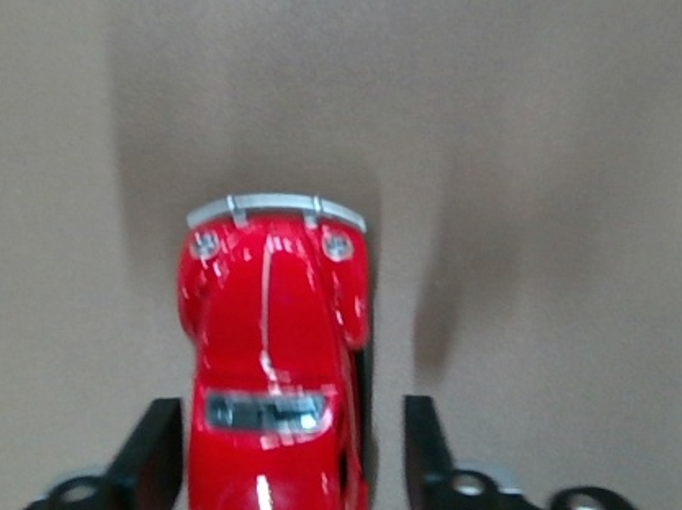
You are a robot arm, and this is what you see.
1. How big is the sideways gap from the hand to the car located at column 272, row 280, and which way (centimetres)?
left by 0.3
2. How far up or down in the gripper frame must the TCP shift to be aligned with the car located at column 272, row 280 (centimetres)?
up by 4.5
